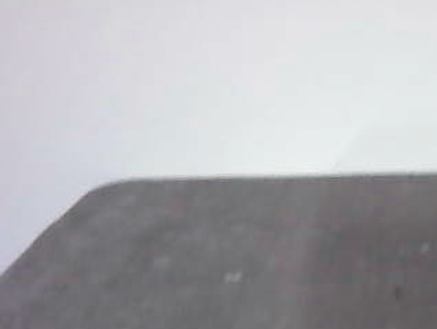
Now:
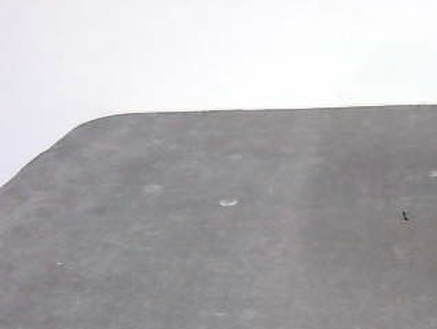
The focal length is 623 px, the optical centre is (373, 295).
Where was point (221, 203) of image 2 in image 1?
[227, 277]
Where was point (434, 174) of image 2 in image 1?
[425, 248]
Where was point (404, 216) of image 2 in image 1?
[397, 293]
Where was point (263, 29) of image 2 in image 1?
[265, 105]
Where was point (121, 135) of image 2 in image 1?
[130, 203]
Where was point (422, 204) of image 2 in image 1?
[414, 280]
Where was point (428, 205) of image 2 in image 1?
[419, 282]
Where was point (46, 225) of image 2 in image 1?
[62, 299]
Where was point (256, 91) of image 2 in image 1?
[258, 161]
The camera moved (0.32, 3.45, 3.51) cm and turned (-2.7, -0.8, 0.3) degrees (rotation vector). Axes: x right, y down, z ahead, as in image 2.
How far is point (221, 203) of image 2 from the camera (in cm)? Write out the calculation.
Same point in image 1: (227, 277)
Lens distortion: small
Corrected for the turn = (227, 277) rotated by (2.7, 0.8, -0.3) degrees = (236, 248)
Disparity in y = 248 − 203 = 45 px
Pixels from centre = 248 − 295 = -47 px
Depth = (focal length × move down − pixels from centre × move ahead) ÷ disparity = (623 × 3.45 − (-47) × 3.51) ÷ 45 = (2149.35 − (-164.97)) ÷ 45 = 2314.32 ÷ 45 = 51.4 cm
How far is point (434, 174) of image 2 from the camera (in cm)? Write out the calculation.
Same point in image 1: (425, 248)
Lens distortion: small
Corrected for the turn = (425, 248) rotated by (2.7, 0.8, -0.3) degrees = (434, 218)
Disparity in y = 218 − 174 = 44 px
Pixels from centre = 218 − 295 = -77 px
Depth = (focal length × move down − pixels from centre × move ahead) ÷ disparity = (623 × 3.45 − (-77) × 3.51) ÷ 44 = (2149.35 − (-270.27)) ÷ 44 = 2419.62 ÷ 44 = 55.0 cm
